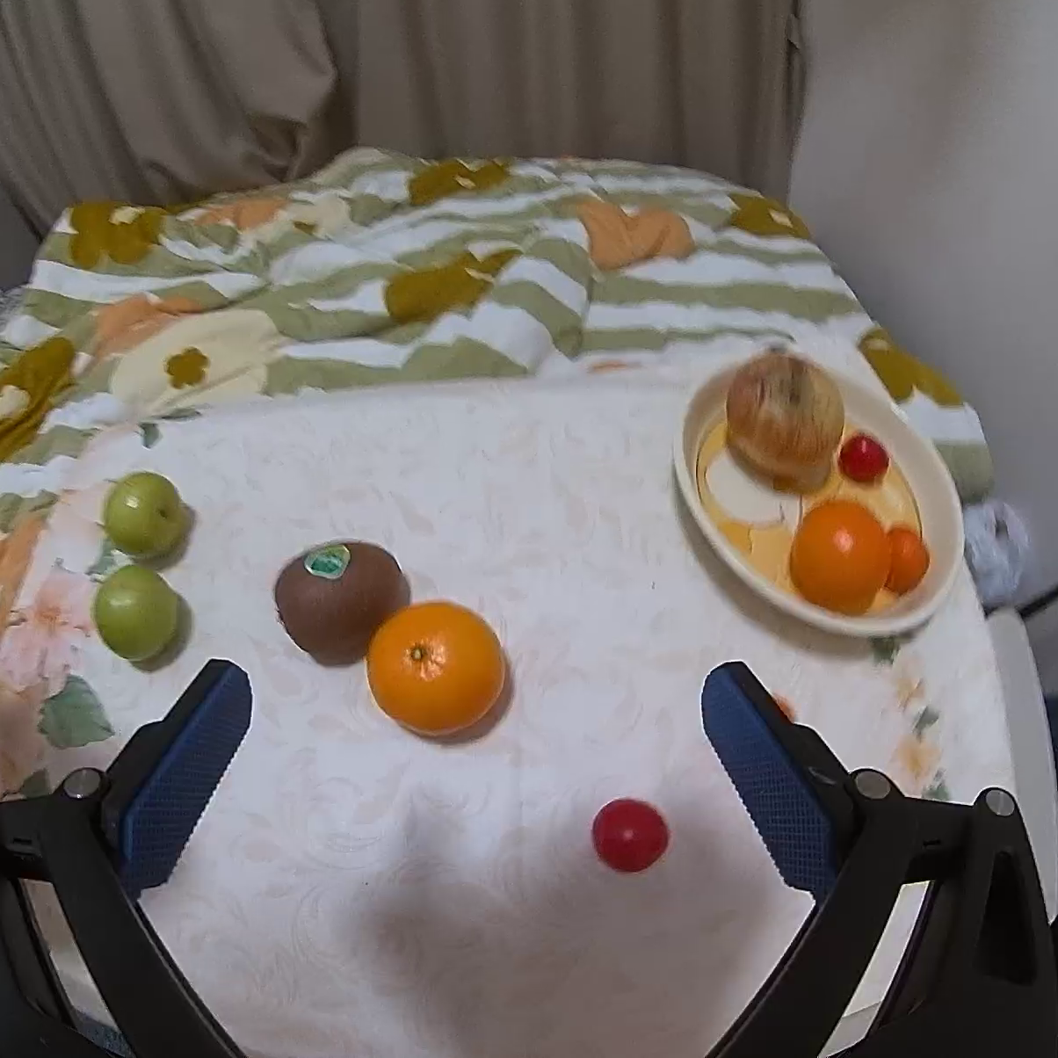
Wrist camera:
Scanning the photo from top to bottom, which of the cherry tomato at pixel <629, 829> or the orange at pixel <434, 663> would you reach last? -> the cherry tomato
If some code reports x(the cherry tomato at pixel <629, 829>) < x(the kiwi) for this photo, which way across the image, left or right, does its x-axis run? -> left
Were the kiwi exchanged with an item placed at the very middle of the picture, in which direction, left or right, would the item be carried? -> left
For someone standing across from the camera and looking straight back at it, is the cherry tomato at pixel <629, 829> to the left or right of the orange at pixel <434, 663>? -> left
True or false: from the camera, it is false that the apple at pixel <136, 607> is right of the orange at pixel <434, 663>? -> true
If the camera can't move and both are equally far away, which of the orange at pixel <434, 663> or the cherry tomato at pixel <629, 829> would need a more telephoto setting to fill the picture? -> the cherry tomato
